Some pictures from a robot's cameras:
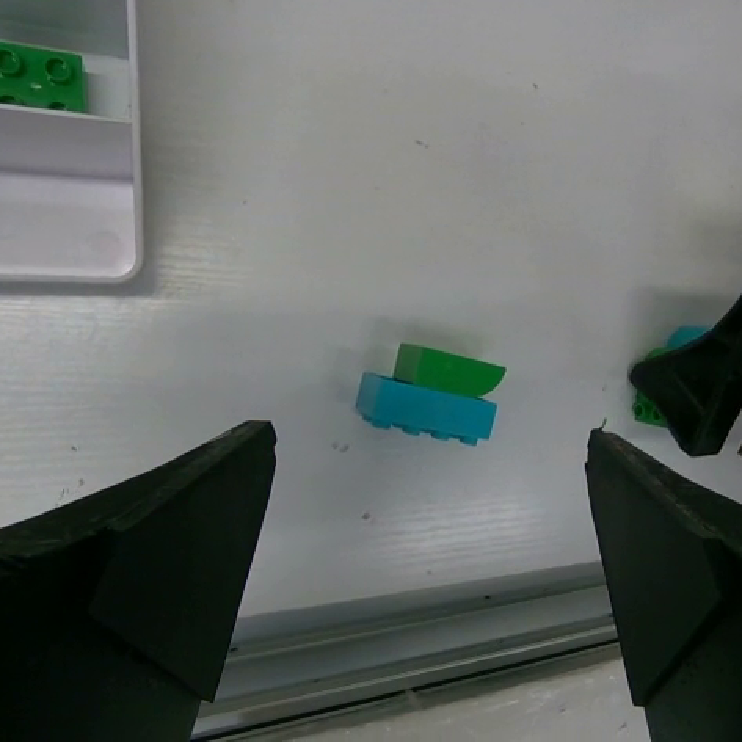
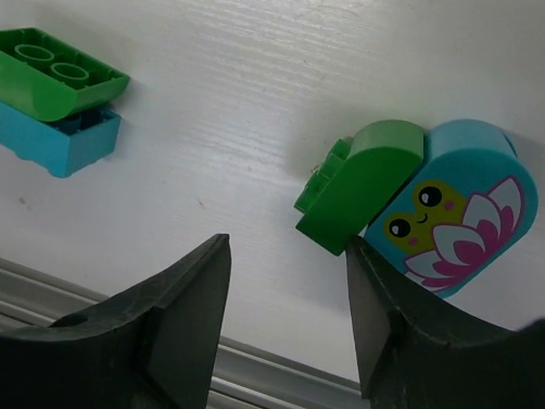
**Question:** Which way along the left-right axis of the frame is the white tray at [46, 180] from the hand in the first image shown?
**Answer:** Left.

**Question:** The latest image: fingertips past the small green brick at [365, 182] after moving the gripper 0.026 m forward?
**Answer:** Yep.

